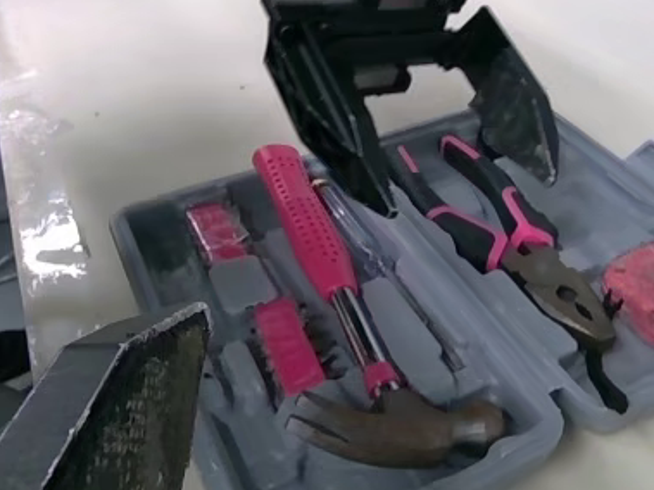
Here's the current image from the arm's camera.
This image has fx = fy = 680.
| nearer the camera, the brown-headed hammer seen at [406, 423] or the pink-handled screwdriver seen at [301, 223] | the brown-headed hammer |
| the spot at pixel [504, 459] depth estimate | 21.7cm |
| closest between the spot at pixel [616, 376] and the spot at pixel [553, 249] | the spot at pixel [616, 376] |
| sensor-to-spot at pixel [444, 406] distance | 24.3cm |
| the spot at pixel [482, 78] distance to camera | 27.6cm |
| camera range to the spot at pixel [637, 482] | 22.0cm |
